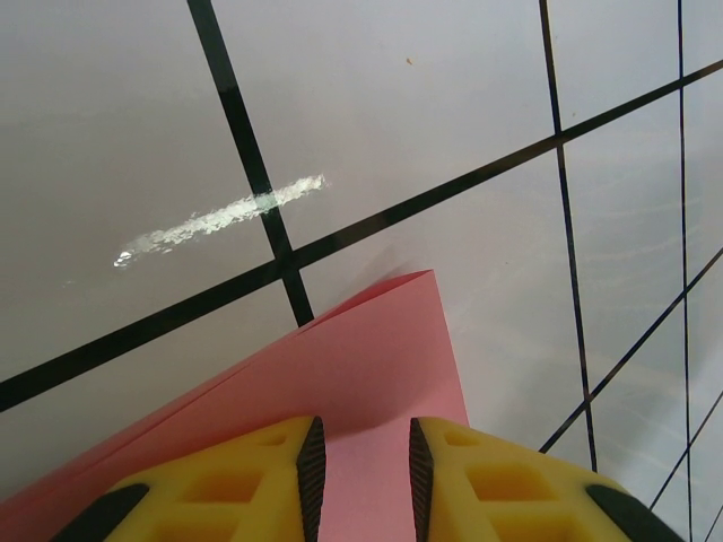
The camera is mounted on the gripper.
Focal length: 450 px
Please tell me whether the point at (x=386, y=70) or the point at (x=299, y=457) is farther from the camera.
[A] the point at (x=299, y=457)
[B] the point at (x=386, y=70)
[B] the point at (x=386, y=70)

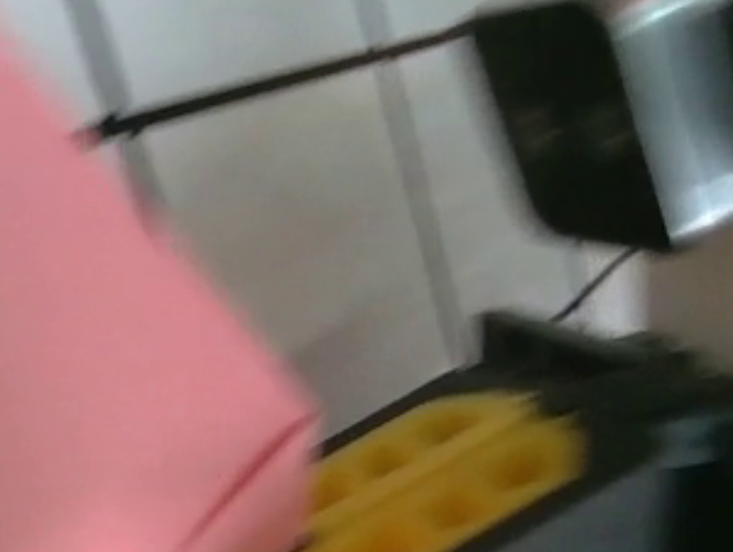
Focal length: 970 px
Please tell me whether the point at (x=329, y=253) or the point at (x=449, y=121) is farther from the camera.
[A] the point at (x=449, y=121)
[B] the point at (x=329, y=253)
[A] the point at (x=449, y=121)

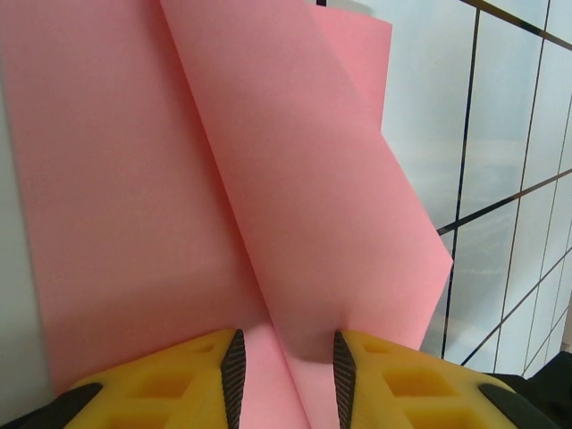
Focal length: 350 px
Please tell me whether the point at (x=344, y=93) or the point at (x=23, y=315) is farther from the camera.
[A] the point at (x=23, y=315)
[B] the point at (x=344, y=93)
[B] the point at (x=344, y=93)

